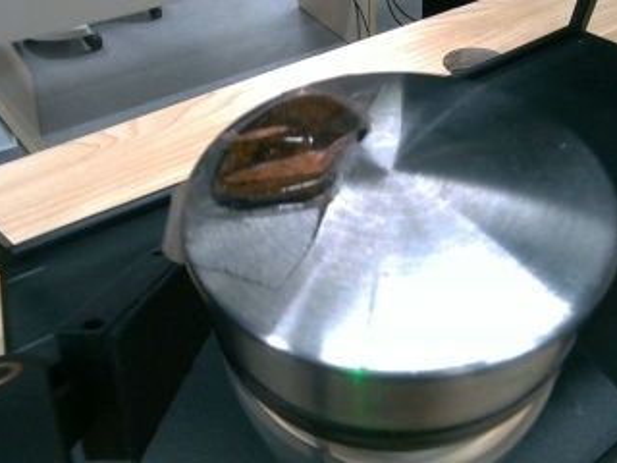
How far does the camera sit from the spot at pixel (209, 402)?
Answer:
131 millimetres from the camera.
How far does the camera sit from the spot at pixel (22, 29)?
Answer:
1177 millimetres from the camera.
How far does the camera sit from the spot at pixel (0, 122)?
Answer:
1229 millimetres from the camera.
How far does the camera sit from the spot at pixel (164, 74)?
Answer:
1597 millimetres from the camera.
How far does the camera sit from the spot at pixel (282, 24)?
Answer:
1814 millimetres from the camera.
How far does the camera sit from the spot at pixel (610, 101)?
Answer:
221 millimetres from the camera.
